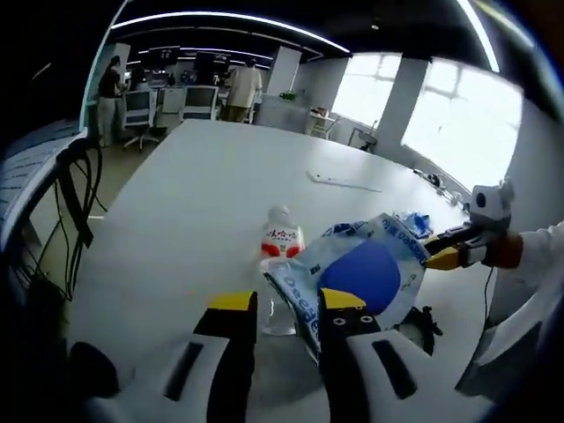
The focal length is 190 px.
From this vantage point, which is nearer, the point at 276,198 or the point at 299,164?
the point at 276,198

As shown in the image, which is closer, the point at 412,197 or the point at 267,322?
the point at 267,322

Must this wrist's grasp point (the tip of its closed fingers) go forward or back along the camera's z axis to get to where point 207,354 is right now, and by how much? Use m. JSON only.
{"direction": "back", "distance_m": 0.075}

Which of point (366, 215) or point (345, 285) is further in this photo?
point (366, 215)

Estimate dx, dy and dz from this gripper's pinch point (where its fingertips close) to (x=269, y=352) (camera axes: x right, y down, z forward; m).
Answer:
(-0.015, 0.087, 0.016)

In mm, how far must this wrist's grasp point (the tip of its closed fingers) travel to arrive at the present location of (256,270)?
106

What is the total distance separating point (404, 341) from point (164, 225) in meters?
0.292

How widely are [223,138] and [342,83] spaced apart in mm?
4610

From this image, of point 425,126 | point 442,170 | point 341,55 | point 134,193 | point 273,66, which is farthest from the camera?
point 273,66

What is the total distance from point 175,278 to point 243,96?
2669 millimetres

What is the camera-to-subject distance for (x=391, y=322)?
0.135 meters

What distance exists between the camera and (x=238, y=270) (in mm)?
213

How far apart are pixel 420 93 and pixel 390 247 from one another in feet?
10.590

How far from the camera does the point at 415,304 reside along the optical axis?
22.3 cm

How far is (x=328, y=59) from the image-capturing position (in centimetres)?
412.5

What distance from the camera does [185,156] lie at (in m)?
0.423

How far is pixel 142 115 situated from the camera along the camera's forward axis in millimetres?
1634

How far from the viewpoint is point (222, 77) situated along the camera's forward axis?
2451 mm

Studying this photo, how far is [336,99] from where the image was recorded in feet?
13.159

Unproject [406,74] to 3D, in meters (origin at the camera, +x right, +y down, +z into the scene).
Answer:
(2.057, -2.333, 2.051)

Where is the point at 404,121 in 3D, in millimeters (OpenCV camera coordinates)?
(1898, -1431, 2311)

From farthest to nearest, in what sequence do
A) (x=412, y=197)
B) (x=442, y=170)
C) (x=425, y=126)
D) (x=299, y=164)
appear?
(x=425, y=126)
(x=442, y=170)
(x=412, y=197)
(x=299, y=164)

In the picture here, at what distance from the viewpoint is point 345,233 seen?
20.6cm

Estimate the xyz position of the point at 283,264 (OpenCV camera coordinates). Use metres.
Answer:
(-0.003, 0.044, 0.143)

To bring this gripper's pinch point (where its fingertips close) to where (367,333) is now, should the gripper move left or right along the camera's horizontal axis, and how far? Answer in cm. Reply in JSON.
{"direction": "right", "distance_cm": 3.8}

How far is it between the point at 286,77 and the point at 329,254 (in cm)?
612.8

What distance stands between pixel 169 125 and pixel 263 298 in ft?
13.661
